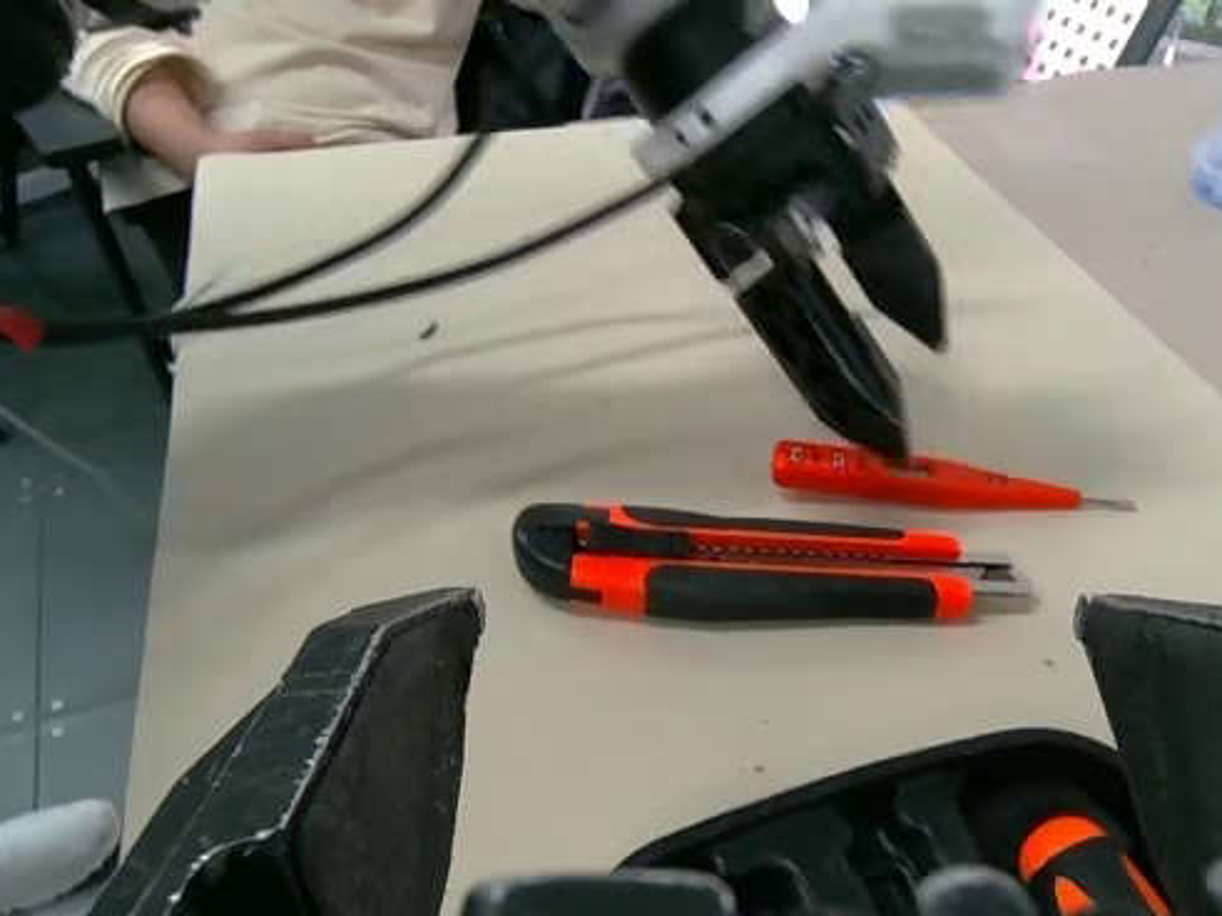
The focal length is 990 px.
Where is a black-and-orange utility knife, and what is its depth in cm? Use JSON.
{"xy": [648, 561], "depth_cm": 28.6}
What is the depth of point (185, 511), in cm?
32.2
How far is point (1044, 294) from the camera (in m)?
0.426
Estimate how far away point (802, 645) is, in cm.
28.3
